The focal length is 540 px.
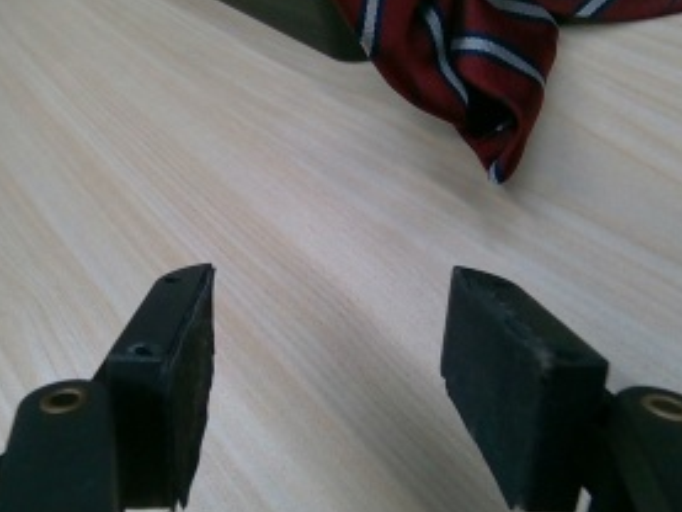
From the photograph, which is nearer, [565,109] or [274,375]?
[274,375]

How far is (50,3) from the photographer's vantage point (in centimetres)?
26.9

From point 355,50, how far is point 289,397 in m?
0.130

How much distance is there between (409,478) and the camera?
13.6cm

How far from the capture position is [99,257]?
0.605 feet

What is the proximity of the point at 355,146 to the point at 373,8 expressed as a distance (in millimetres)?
60

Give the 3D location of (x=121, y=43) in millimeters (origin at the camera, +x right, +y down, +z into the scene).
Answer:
(-102, -100, 240)

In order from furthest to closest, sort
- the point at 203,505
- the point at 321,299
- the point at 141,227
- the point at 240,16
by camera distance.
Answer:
1. the point at 240,16
2. the point at 141,227
3. the point at 321,299
4. the point at 203,505

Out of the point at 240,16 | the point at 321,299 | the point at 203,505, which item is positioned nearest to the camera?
the point at 203,505

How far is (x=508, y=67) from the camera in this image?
0.498 ft

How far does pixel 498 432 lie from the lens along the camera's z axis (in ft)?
0.278

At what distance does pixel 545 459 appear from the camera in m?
0.076

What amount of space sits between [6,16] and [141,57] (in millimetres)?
110

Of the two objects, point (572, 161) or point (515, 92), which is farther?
point (572, 161)

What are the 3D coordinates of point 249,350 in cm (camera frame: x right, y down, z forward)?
(-2.8, 2.9, 15.8)

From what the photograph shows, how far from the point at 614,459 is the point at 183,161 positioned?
0.562 ft

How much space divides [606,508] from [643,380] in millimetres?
79

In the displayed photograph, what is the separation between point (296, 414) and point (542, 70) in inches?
4.73

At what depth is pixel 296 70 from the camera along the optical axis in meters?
0.211

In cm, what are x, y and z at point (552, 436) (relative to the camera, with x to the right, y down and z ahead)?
(2.8, 2.4, 7.4)

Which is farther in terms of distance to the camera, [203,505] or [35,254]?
[35,254]

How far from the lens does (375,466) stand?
13.8 cm

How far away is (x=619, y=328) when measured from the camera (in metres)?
0.145
